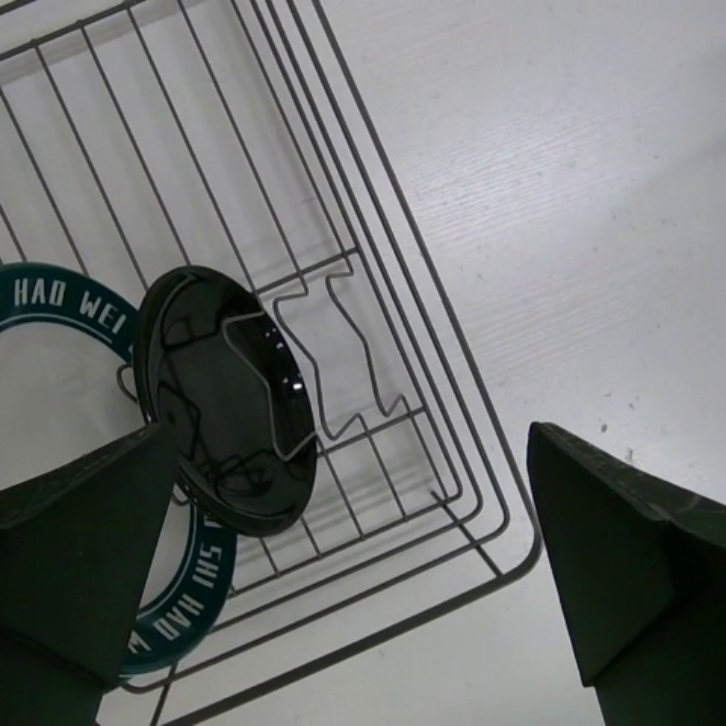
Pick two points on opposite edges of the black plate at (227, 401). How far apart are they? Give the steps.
True size ≈ 14.5 cm
Edge pixels: (163, 276), (289, 526)
Apparent size = √((289 − 163)² + (526 − 276)²) = 280 px
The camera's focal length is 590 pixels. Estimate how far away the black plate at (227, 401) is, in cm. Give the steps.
Depth = focal length × true size / apparent size = 590 × 14.5 / 280 = 30.6 cm
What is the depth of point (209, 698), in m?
0.40
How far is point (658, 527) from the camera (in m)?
0.08
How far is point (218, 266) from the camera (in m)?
0.39
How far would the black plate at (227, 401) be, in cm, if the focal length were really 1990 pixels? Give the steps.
Depth = focal length × true size / apparent size = 1990 × 14.5 / 280 = 103.1 cm
